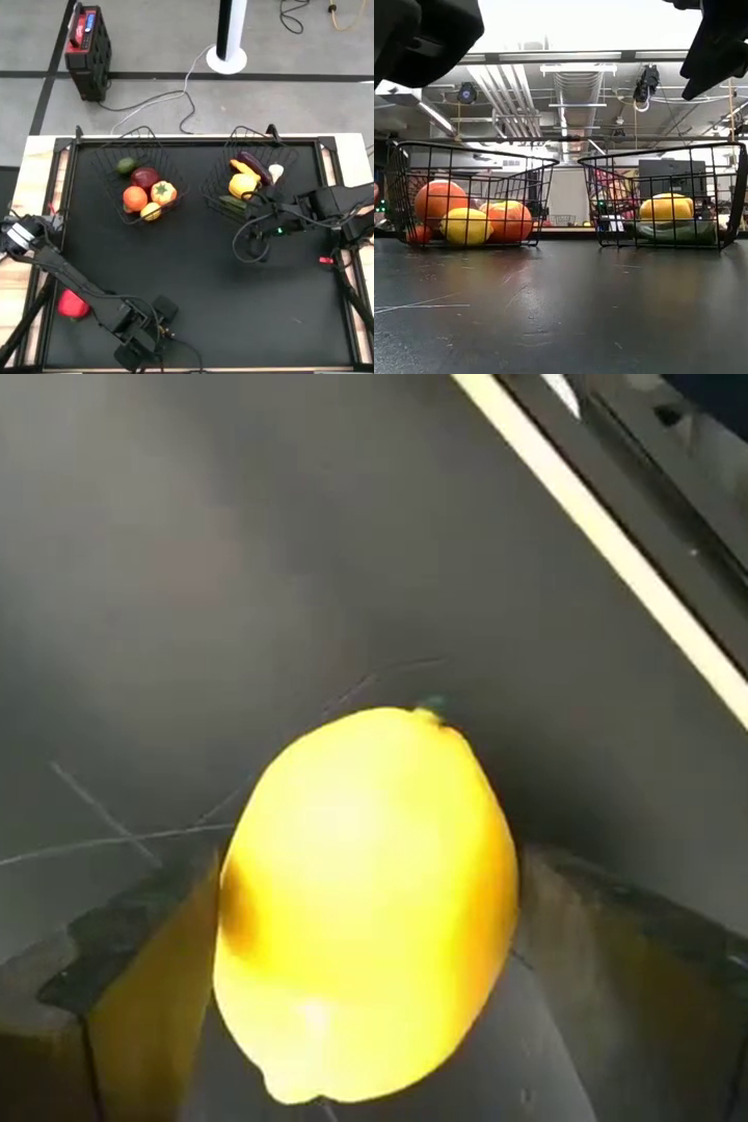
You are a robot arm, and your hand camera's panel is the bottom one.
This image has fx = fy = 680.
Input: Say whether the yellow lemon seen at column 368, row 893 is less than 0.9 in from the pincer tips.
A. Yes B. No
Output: A.
